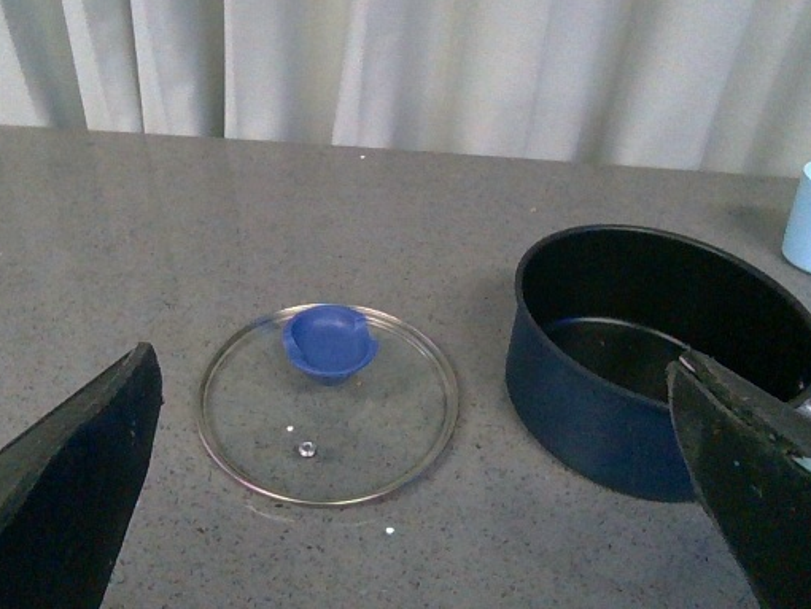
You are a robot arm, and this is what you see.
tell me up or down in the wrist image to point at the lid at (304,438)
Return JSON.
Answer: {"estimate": "down"}
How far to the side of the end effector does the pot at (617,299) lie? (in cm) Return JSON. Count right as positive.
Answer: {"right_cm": 18.9}
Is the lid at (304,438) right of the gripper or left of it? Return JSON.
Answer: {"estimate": "left"}
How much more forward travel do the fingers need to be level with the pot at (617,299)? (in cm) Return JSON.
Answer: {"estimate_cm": 30.4}
